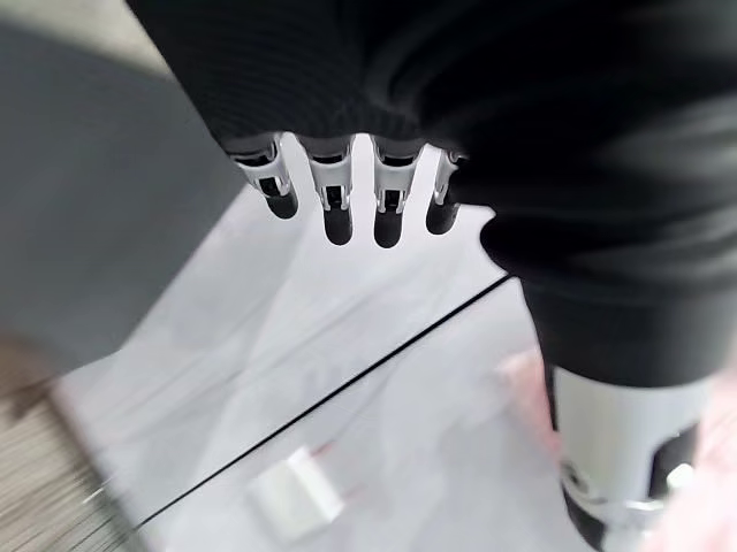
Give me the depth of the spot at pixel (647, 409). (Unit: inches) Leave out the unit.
2.8

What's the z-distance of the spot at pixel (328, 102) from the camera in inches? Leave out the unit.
3.0

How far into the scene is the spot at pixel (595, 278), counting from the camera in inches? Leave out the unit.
2.2

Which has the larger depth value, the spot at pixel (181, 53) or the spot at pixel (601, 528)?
spot at pixel (601, 528)

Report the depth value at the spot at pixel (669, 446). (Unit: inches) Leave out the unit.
3.0

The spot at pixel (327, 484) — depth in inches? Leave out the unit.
14.0

